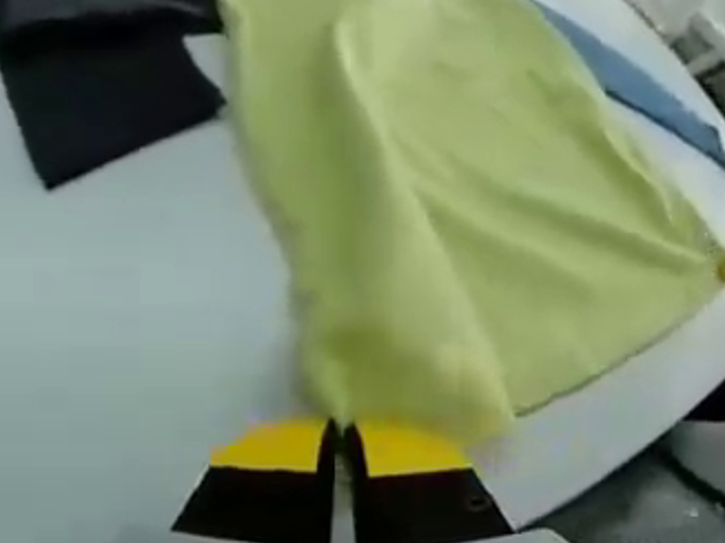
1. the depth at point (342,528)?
approx. 0.13m
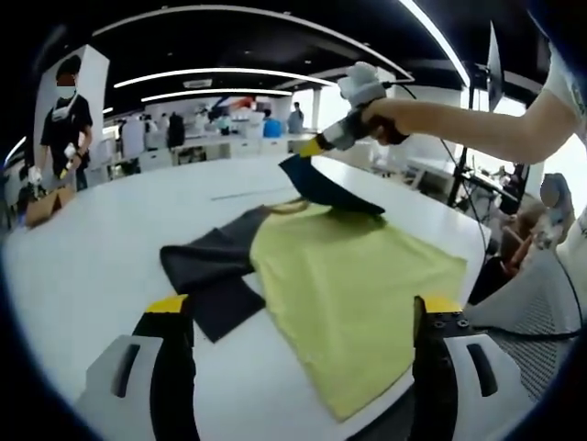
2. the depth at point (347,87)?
approx. 0.25m
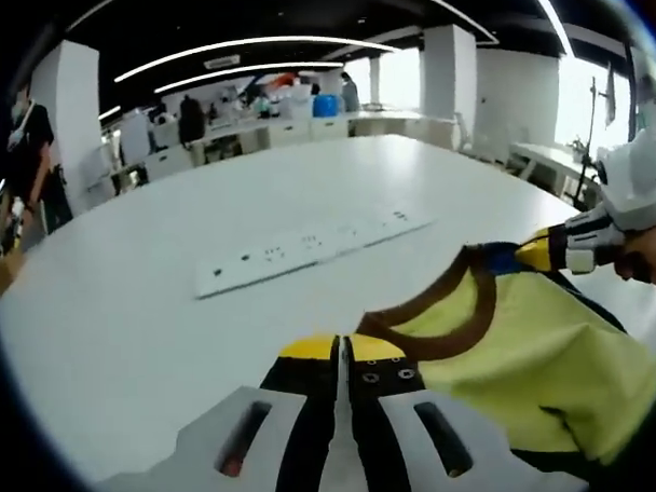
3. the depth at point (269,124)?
approx. 1.85m
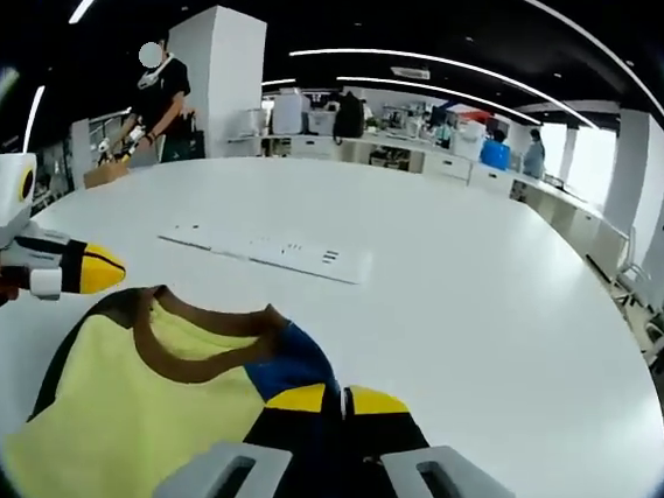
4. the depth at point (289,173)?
approx. 0.60m
